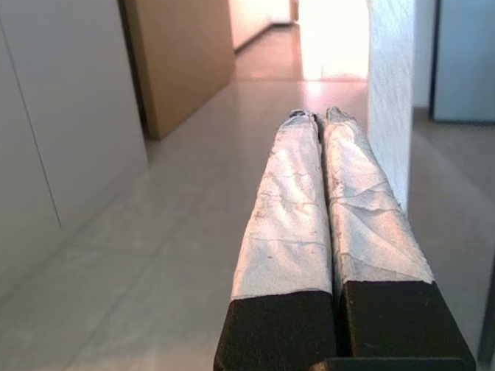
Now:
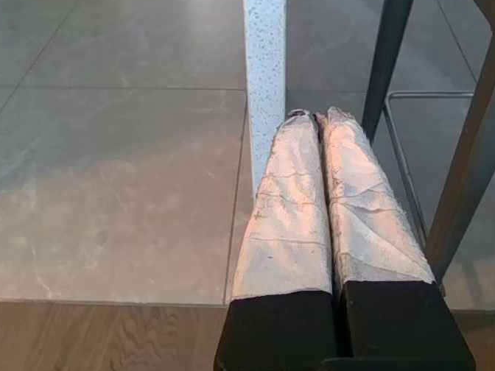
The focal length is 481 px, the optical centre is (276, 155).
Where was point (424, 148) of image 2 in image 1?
out of view
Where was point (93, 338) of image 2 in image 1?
out of view
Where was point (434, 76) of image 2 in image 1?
out of view
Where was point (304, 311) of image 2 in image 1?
on the gripper
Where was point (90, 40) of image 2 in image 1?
[221, 217]
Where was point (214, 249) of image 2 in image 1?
out of view
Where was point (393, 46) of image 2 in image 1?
out of view
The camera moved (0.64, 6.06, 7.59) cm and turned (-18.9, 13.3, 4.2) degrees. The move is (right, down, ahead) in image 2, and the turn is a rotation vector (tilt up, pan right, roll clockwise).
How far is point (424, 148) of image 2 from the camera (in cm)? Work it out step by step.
Same point in image 1: out of view, so can't triangulate
Depth by eye ≈ 114.0 cm
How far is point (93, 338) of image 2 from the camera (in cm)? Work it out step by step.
Same point in image 1: out of view, so can't triangulate
Depth by eye ≈ 79.4 cm
